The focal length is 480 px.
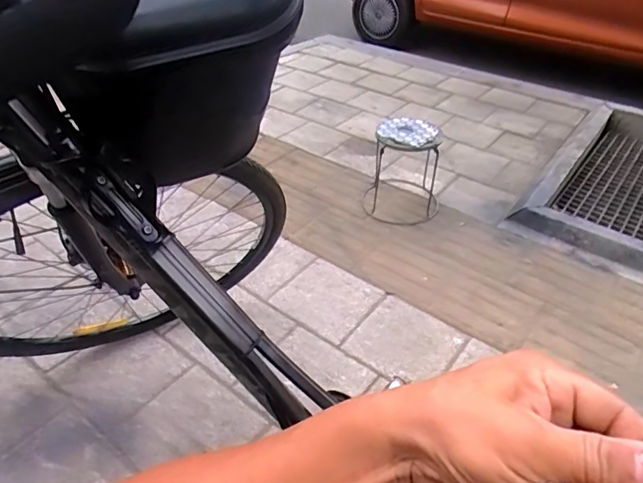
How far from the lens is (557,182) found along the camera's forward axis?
5.803 ft

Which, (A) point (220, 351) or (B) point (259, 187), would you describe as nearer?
(A) point (220, 351)

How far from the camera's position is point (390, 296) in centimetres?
135.7

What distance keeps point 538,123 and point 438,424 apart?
94.85 inches

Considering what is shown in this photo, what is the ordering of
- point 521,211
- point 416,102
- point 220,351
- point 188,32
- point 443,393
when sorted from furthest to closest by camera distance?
point 416,102 → point 521,211 → point 220,351 → point 188,32 → point 443,393

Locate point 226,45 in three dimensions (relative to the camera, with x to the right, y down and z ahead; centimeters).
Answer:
(-8.1, -16.6, 40.9)

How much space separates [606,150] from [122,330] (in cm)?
212.9

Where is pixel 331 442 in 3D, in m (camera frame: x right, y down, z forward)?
(0.006, 0.118, 0.282)

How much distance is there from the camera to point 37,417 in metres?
1.014

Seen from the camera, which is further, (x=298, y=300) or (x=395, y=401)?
(x=298, y=300)

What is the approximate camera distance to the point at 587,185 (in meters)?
1.957

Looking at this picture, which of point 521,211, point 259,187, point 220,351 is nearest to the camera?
point 220,351

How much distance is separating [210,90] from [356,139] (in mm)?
1719

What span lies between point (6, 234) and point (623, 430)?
82.6cm

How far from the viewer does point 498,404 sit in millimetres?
251

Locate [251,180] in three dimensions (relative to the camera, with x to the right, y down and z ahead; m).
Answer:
(-0.129, -0.112, 0.888)

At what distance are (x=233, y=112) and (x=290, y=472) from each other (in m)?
0.352

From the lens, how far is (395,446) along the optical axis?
0.268m

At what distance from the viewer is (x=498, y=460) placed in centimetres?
23.7

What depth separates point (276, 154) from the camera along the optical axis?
6.768ft

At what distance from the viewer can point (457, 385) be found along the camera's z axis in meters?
0.266

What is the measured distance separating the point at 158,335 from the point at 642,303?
1331 mm

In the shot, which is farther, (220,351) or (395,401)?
(220,351)
